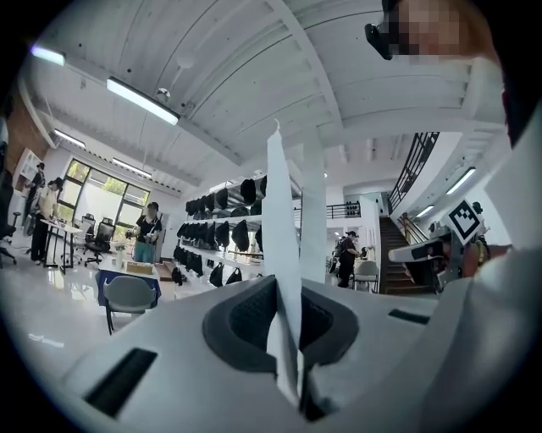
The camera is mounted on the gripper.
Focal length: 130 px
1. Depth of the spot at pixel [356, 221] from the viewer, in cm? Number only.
566.0
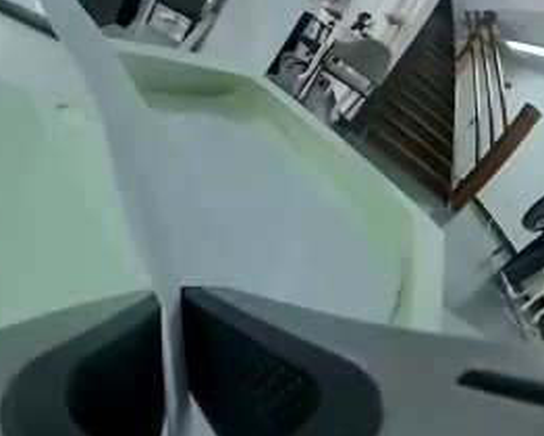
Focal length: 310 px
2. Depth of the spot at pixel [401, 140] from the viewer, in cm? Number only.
318.1
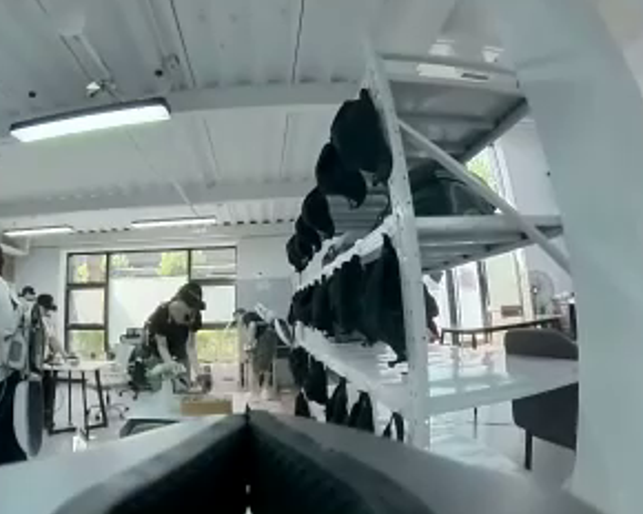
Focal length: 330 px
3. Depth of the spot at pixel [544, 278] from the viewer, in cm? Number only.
619.3
